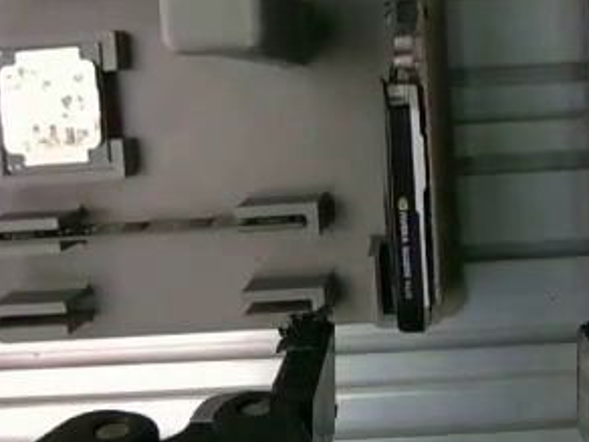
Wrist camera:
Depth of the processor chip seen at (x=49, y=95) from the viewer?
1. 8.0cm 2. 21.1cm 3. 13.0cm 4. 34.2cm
4. 34.2cm
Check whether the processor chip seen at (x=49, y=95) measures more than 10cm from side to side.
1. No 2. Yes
1. No
